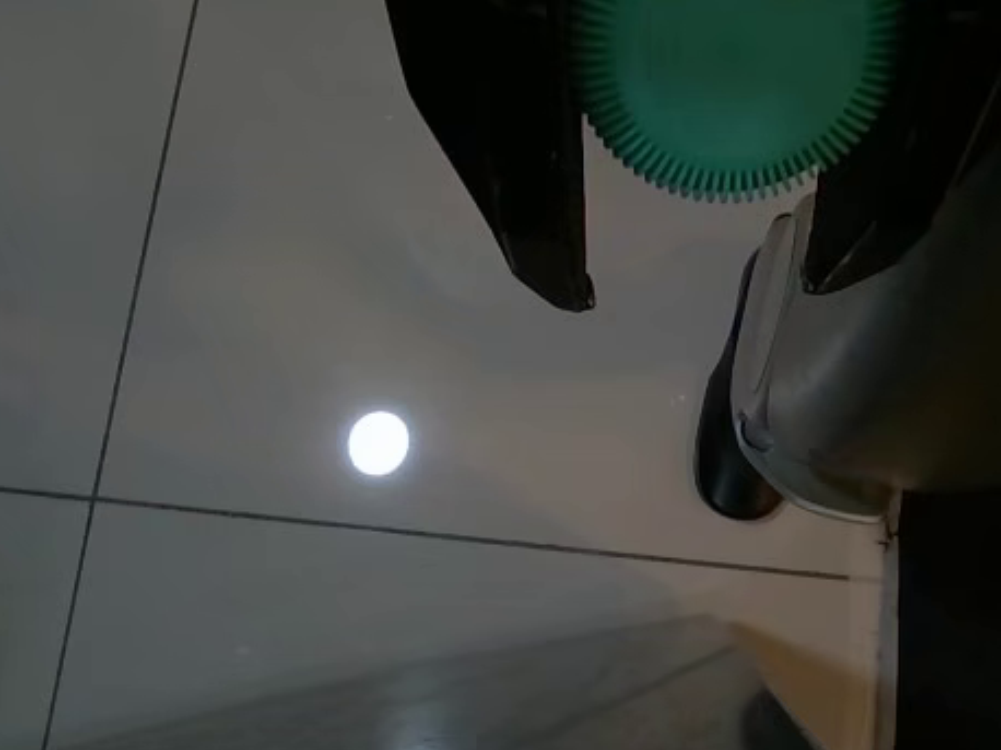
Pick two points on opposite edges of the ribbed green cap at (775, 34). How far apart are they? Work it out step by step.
Real size ≈ 2.8 cm
Endpoints: (575, 34), (897, 34)
Size in pixels = 897 − 575 = 322 px
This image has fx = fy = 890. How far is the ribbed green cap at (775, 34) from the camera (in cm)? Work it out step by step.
Depth = focal length × real size / size in pixels = 890 × 2.8 / 322 = 7.7 cm
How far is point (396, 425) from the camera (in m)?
0.623
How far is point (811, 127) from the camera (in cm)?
8.2
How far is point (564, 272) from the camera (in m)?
0.100
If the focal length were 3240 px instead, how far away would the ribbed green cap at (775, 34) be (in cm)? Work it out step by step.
Depth = focal length × real size / size in pixels = 3240 × 2.8 / 322 = 28.2 cm
